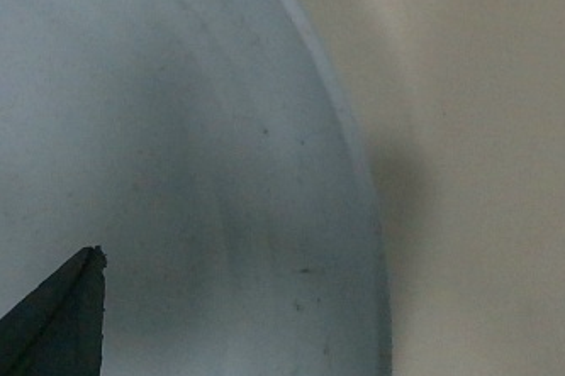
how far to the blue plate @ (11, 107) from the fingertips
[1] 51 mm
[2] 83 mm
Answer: 2
